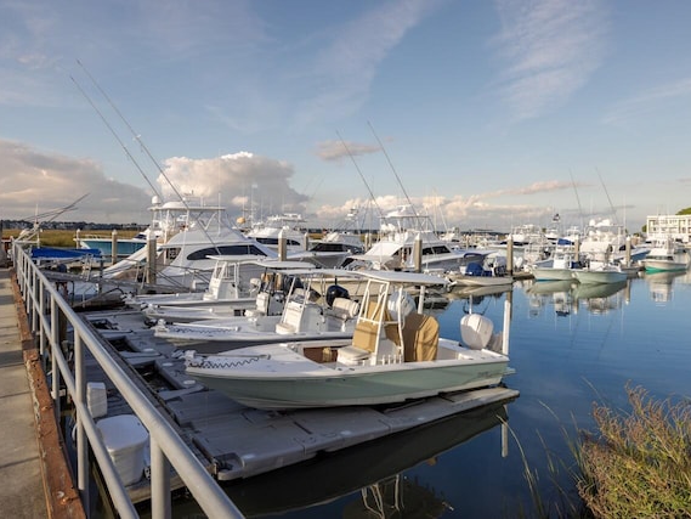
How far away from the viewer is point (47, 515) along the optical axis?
2778 millimetres

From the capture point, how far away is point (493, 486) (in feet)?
26.2

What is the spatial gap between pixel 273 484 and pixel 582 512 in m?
4.43

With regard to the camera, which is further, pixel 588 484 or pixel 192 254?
pixel 192 254

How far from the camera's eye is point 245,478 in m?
7.13

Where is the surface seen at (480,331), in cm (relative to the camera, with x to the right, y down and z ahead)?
(320, 171, 1140)

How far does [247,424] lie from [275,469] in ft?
3.89

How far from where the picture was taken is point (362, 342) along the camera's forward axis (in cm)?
963

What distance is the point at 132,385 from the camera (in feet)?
6.12

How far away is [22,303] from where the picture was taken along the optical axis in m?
9.19

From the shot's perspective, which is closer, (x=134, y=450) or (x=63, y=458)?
(x=63, y=458)

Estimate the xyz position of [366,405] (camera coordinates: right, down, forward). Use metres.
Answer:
(0.40, 2.85, 9.39)

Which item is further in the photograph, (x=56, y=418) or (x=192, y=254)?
(x=192, y=254)

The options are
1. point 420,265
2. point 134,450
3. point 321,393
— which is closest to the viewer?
point 134,450

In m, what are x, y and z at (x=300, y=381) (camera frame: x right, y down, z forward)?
(-0.78, 2.10, 8.29)

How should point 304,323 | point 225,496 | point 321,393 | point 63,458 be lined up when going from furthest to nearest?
point 304,323
point 321,393
point 63,458
point 225,496

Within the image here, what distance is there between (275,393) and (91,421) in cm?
586

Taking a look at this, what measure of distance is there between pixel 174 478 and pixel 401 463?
3.88m

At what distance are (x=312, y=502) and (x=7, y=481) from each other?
4908 millimetres

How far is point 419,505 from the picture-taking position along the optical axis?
7438 mm

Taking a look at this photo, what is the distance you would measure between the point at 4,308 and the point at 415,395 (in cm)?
875

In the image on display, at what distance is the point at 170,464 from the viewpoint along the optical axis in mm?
1620

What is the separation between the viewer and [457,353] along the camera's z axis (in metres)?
10.9
